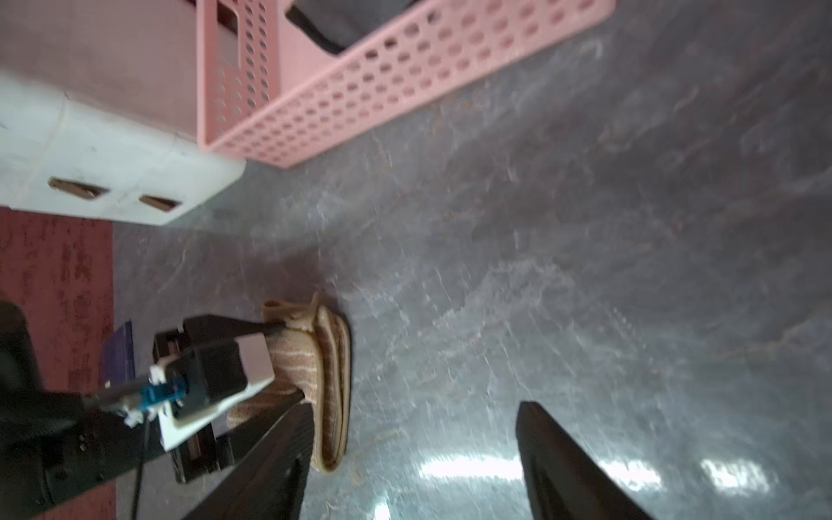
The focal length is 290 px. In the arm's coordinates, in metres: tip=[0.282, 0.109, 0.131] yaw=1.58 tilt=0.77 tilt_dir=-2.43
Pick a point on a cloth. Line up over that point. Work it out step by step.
Cloth: at (310, 347)
Going straight down, the gripper lands at: (508, 352)
Gap right in the image ≈ -0.175 m
Gap up in the image ≈ -0.012 m
Image right, in the arm's axes = (cos(yaw), sin(yaw)) = (cos(1.58), sin(1.58)) = (-0.009, 1.000)
Image up, in the arm's axes = (-sin(yaw), cos(yaw)) = (-1.000, -0.009)
Move = gap right × image right + gap up × image up = -0.175 × (-0.009, 1.000) + (-0.012) × (-1.000, -0.009) = (0.014, -0.175) m
New position = tip + move = (0.282, 0.109) + (0.014, -0.175) = (0.296, -0.066) m
Length of the move = √(0.014² + (-0.175)²) = 0.176 m
Lined up to begin with (within 0.02 m)? 0.176 ≥ 0.02, so no
